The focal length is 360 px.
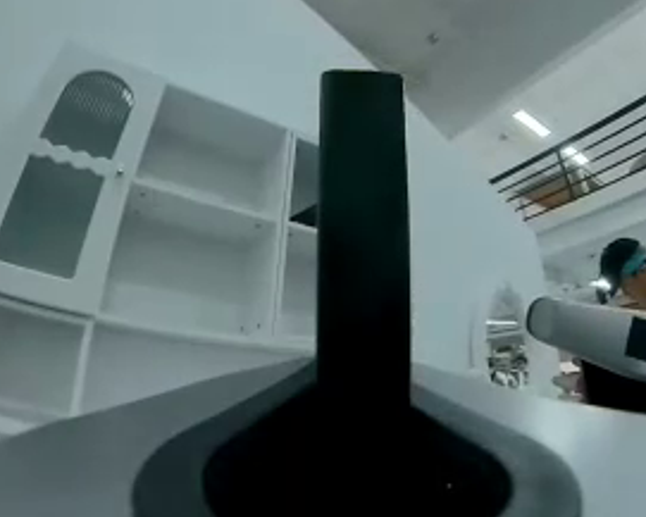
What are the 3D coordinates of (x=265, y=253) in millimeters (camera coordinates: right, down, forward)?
(-161, -11, 1018)

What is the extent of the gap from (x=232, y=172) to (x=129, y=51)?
59.7cm

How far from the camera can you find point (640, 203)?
2.94 metres

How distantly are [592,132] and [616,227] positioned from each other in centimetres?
123.8

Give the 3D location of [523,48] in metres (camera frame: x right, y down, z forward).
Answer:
(2.638, -2.662, 3.789)

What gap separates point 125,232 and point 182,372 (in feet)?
1.41

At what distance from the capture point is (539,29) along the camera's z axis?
3485 millimetres

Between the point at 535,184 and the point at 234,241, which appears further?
the point at 535,184

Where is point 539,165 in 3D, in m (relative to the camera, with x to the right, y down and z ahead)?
(2.881, -1.148, 4.203)

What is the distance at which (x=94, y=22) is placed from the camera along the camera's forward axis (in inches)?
40.07

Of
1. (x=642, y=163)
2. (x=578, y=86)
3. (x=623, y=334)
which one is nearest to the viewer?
(x=623, y=334)

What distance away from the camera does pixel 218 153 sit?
119.1cm

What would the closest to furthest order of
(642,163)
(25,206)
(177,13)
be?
(25,206) → (177,13) → (642,163)

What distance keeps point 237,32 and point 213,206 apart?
98.5 cm

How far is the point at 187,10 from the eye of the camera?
1259mm

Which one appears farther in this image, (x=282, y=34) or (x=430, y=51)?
(x=430, y=51)

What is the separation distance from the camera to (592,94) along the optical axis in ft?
12.36

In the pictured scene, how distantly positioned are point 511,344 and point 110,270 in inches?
71.45

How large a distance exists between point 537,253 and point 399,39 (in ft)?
11.38

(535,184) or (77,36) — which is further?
(535,184)

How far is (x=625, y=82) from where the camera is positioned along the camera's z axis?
11.365 ft

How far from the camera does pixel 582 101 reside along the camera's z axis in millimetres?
3921

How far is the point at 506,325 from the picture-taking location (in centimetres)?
179.6
